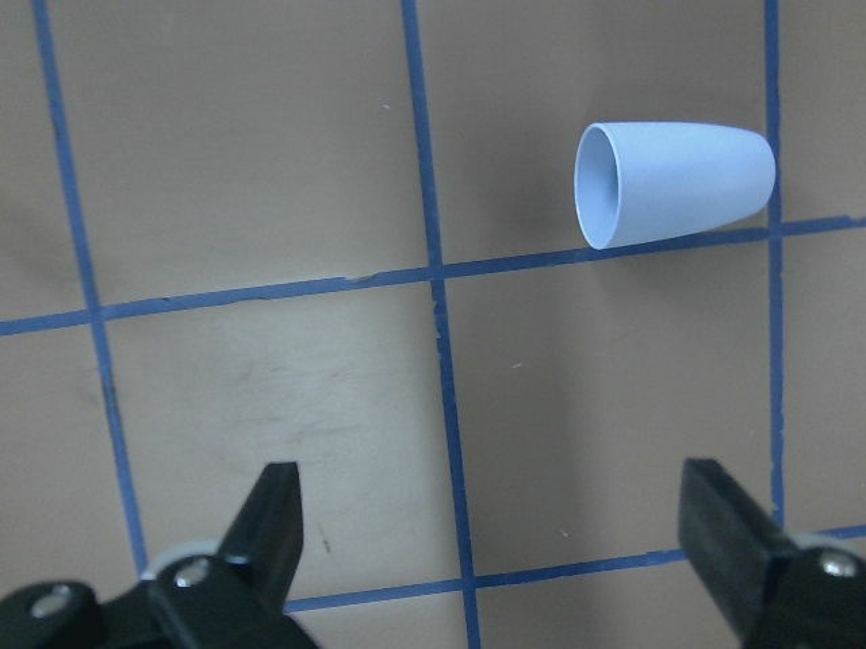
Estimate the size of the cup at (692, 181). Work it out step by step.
Physical size ≈ 12.2 cm
Edges: (574, 186), (774, 178)
Apparent size = √((774 − 574)² + (186 − 178)²) = 200 px
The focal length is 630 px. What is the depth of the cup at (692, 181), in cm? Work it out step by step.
Distance = focal length × physical size ÷ apparent size = 630 × 12.2 ÷ 200 = 38.4 cm
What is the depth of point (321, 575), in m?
0.474
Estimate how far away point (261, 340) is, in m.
0.444
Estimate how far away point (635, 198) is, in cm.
36.8
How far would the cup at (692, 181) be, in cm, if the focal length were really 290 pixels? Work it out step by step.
Distance = focal length × physical size ÷ apparent size = 290 × 12.2 ÷ 200 = 17.7 cm
